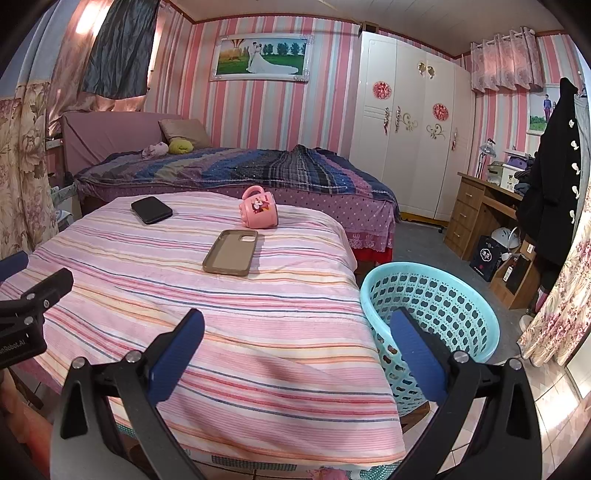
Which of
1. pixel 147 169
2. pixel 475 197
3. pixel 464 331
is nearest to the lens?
pixel 464 331

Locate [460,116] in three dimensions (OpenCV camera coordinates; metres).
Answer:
(1.984, -1.521, 1.892)

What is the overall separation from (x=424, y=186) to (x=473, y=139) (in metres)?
1.015

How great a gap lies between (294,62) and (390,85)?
1280mm

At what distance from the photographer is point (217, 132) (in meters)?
2.724

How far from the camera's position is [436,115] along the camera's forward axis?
76.62 inches

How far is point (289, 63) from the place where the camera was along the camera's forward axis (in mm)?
2273

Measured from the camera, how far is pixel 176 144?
184.1cm

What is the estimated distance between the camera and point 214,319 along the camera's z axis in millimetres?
249

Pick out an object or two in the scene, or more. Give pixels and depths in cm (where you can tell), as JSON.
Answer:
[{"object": "black phone-sized case", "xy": [151, 209], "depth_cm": 49.9}, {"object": "black coat", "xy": [554, 177]}, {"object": "pink striped cloth", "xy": [222, 314], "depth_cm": 25.8}, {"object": "teal plastic basket", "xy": [432, 310], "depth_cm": 39.8}]

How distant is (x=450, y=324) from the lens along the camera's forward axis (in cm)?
35.8

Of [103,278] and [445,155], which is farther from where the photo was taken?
[445,155]

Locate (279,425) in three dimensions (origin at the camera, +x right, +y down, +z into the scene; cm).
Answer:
(-1.4, 15.5, 14.7)

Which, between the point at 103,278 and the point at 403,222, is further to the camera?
the point at 403,222

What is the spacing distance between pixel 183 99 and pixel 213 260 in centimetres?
331.8

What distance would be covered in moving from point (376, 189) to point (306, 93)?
7.250 ft

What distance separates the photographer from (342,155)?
2808 mm

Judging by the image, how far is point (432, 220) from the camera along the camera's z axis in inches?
96.32
